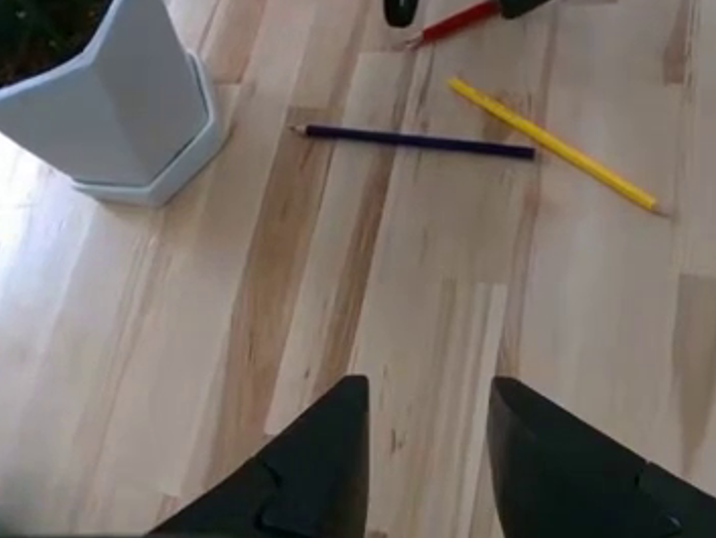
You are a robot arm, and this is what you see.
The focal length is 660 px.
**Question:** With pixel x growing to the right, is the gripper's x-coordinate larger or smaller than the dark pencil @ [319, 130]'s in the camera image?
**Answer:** larger

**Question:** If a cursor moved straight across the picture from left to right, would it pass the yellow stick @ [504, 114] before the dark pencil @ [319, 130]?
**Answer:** no

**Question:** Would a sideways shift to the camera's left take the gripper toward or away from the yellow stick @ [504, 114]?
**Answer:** away from

